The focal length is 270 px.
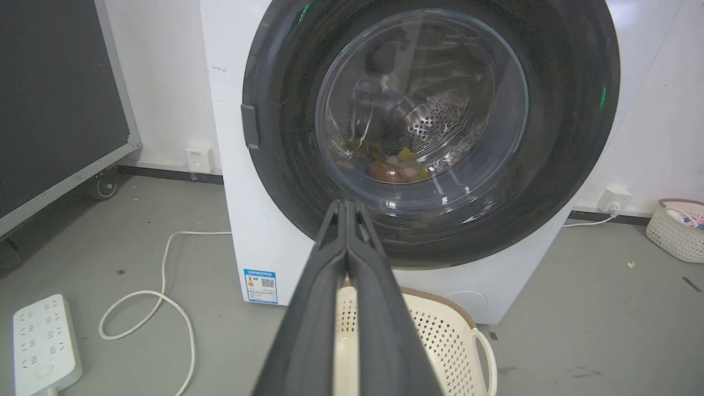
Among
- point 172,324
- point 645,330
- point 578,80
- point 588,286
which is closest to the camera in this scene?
point 578,80

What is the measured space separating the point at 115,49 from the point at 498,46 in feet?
3.786

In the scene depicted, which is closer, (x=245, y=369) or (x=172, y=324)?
(x=245, y=369)

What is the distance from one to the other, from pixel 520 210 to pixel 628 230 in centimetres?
113.0

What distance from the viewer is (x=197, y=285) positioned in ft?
2.302

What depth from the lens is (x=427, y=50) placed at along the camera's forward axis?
36.2 centimetres

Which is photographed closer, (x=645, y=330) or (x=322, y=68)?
(x=322, y=68)

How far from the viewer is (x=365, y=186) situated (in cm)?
48.4

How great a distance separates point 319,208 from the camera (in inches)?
17.56

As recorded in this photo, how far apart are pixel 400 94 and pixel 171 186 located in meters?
1.060

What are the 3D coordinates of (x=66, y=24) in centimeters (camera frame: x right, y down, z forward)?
(-79.5, -47.3, 69.7)

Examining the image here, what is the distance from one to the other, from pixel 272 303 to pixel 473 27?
0.656 metres

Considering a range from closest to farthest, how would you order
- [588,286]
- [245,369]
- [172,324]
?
[245,369] → [172,324] → [588,286]

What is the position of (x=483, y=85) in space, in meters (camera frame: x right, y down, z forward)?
(0.191, -0.153, 0.381)

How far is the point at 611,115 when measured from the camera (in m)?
0.323

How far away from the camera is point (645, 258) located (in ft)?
3.048

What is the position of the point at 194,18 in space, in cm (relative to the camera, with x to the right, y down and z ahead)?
(-48.1, -53.9, 81.2)

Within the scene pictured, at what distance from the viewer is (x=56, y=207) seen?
0.923 metres

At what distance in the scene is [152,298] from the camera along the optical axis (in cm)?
65.4

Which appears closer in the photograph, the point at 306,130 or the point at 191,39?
the point at 306,130

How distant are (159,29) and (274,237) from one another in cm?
83.5

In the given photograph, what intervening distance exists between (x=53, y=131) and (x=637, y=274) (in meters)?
1.862

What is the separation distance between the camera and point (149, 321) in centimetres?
60.6
